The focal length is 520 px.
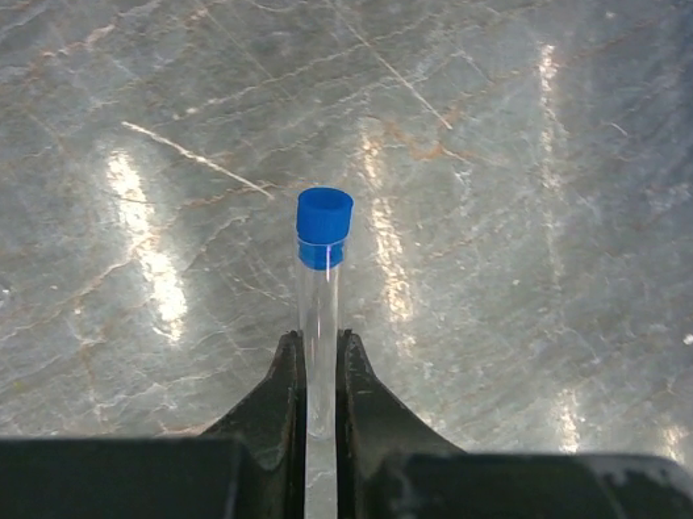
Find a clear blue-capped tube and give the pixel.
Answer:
(324, 245)

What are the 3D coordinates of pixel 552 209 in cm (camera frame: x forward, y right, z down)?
(27.2, 10.7, -2.6)

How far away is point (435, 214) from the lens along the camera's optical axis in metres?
0.257

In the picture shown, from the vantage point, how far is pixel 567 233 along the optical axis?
0.278 meters

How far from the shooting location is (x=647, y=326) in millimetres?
312

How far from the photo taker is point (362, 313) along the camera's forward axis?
264mm

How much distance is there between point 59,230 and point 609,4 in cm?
26.8

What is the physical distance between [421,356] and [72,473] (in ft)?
0.848

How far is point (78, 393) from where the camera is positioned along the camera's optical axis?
9.46 inches

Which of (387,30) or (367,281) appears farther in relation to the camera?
(367,281)

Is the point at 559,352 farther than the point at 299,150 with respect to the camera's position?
Yes

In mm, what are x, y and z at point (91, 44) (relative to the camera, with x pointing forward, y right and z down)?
(199, -99, -84)

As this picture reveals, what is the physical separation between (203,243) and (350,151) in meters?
0.079

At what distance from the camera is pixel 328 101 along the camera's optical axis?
227 mm

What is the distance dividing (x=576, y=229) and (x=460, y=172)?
77 mm

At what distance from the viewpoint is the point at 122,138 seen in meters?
0.212

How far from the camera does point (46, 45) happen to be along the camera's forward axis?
0.641 ft

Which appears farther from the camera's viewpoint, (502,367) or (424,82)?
(502,367)
